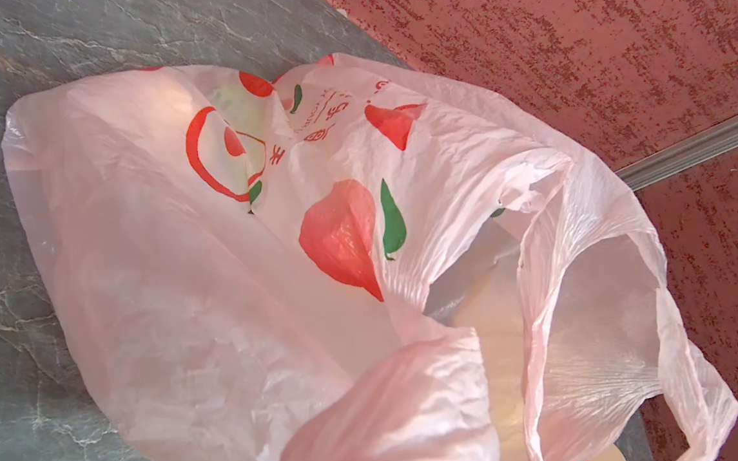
| depth to the spot at [452, 176] | 23.6 cm. |
| the spot at [236, 145] z distance from camera | 27.0 cm. |
| Distance (the spot at [497, 174], the spot at [236, 145]) | 15.3 cm. |
| the spot at [497, 174] camera distance | 24.1 cm. |
| the spot at [575, 50] distance from viewpoint | 69.4 cm. |
| true distance the spot at [575, 50] to the spot at [719, 17] | 15.9 cm. |
